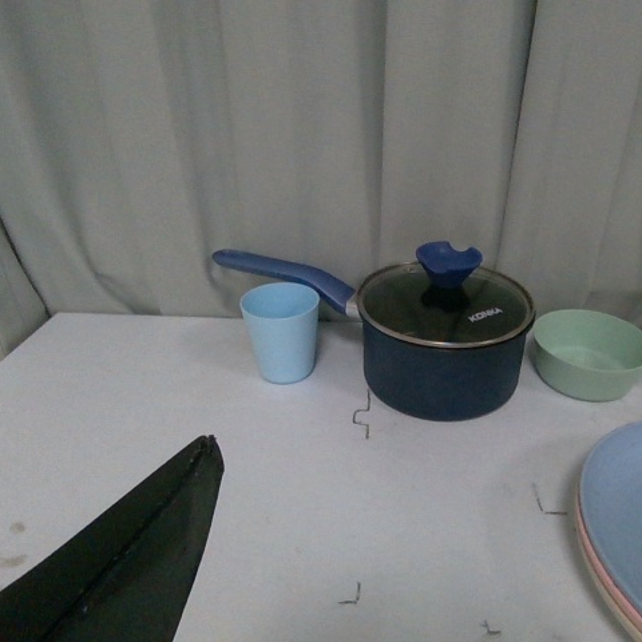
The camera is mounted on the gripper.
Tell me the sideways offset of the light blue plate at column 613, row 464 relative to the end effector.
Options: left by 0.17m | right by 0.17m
right by 0.17m
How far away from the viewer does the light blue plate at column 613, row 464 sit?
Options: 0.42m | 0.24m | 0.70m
0.42m
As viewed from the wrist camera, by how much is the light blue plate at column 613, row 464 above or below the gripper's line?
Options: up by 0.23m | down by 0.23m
down by 0.23m
